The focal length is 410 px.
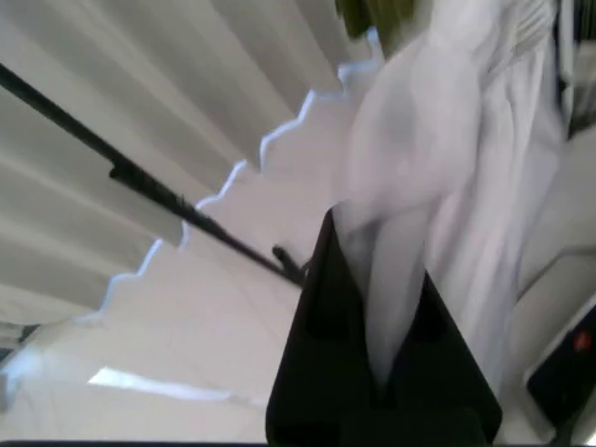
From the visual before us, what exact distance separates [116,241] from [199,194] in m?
0.34

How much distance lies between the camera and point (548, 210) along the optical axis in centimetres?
106.0

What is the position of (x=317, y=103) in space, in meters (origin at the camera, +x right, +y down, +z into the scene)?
(0.079, -0.469, 1.587)

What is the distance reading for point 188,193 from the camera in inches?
60.48

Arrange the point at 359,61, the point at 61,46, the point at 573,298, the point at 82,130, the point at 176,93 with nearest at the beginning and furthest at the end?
the point at 82,130, the point at 573,298, the point at 61,46, the point at 176,93, the point at 359,61

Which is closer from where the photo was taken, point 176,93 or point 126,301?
point 176,93

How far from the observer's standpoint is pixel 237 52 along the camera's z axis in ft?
4.22

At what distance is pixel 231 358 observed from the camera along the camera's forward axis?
1.29m

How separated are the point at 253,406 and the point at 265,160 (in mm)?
867

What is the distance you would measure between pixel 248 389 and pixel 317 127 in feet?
3.10

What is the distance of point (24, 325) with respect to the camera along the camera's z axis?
1578 millimetres

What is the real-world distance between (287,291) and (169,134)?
25.17 inches

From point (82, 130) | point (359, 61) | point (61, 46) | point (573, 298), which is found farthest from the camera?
point (359, 61)

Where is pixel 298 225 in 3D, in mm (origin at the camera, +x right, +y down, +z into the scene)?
(6, 7, 1393)

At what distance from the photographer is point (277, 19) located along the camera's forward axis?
1.30m

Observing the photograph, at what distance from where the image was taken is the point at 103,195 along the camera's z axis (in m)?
1.32

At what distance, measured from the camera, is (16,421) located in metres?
1.54

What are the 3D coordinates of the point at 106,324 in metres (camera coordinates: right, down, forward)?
(-0.716, 0.381, 1.561)

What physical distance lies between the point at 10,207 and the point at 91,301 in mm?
501

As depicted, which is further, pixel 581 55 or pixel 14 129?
pixel 14 129

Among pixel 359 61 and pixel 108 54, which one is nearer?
pixel 108 54

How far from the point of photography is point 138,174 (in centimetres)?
67.0

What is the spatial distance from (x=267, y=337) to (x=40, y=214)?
781mm
